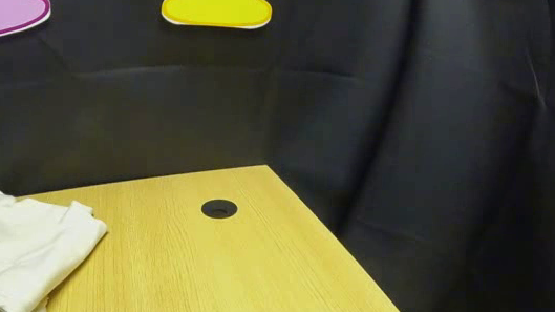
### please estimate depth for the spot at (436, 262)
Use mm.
Approx. 568 mm

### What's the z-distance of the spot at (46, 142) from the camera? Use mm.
Approx. 452 mm

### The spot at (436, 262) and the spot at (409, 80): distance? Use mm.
Approx. 373 mm

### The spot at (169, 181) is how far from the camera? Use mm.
Approx. 576 mm

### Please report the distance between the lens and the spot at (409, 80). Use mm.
Approx. 571 mm

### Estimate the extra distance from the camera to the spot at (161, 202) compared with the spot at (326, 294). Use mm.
Approx. 165 mm

